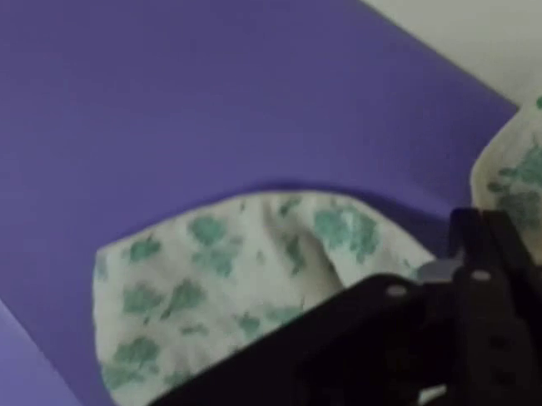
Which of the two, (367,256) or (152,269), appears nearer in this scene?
(367,256)

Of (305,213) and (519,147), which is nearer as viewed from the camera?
(519,147)

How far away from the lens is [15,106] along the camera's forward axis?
0.217 meters

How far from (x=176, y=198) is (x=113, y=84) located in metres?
0.042

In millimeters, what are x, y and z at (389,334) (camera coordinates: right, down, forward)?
(22, 25, 113)

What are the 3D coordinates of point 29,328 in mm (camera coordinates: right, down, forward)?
(-89, 47, 252)

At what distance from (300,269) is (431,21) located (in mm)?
90

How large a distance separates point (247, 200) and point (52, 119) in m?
0.070

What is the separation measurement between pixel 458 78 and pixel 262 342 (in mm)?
109

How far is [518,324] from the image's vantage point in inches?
3.89

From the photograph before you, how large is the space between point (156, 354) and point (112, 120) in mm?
88

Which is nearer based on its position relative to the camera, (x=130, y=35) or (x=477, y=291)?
(x=477, y=291)

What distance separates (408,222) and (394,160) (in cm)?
2.2

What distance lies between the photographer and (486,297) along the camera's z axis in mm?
115

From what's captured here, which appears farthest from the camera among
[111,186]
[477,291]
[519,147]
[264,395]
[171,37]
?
[111,186]

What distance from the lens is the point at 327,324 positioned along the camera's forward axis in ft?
0.360

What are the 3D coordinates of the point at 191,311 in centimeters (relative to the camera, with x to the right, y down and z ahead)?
(-2.7, 3.8, 22.5)

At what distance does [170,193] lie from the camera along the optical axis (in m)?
0.215

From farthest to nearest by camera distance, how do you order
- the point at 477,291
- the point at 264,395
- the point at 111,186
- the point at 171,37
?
the point at 111,186, the point at 171,37, the point at 477,291, the point at 264,395

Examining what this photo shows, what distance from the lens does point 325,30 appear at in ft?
0.596

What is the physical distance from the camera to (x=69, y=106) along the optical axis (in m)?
0.212

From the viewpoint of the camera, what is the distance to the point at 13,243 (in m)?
0.238

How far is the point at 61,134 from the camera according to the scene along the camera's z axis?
0.217 meters
